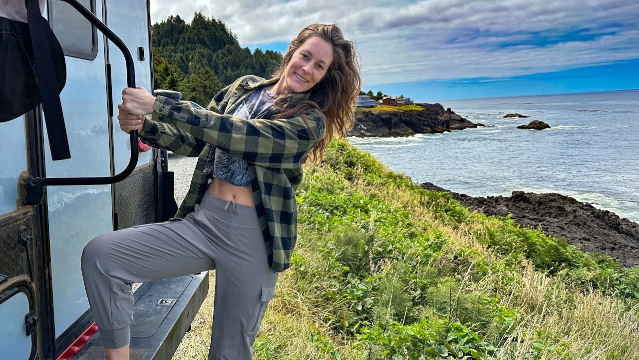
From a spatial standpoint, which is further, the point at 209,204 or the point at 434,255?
the point at 434,255

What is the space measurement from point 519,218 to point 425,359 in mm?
14359

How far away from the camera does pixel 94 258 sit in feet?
5.90

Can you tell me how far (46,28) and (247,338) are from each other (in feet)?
4.61

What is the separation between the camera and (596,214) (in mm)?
17172

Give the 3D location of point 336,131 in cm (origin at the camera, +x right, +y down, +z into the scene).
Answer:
(9, -25, 260)

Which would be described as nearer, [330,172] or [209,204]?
[209,204]

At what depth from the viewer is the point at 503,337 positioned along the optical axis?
3.91m

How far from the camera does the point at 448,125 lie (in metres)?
68.1

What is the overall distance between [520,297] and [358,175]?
6.46 m

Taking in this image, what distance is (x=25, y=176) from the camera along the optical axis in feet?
5.78

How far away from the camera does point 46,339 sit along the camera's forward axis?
6.41 feet

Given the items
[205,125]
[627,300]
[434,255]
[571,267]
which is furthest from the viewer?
[571,267]

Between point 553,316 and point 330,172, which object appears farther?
point 330,172

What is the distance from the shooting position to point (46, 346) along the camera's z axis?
6.42 ft

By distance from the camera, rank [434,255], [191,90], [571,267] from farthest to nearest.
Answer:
[191,90] > [571,267] > [434,255]

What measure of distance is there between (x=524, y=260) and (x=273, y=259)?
7.74 m

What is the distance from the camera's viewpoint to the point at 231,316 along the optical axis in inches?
82.7

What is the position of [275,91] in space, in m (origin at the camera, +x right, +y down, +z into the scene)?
(-0.21, -0.42, 2.35)

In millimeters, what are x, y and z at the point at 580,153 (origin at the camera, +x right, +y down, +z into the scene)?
(21587, -2165, 40656)

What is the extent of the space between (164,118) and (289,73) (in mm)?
696

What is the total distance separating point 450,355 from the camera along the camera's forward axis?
349 centimetres

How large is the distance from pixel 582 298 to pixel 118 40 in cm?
676
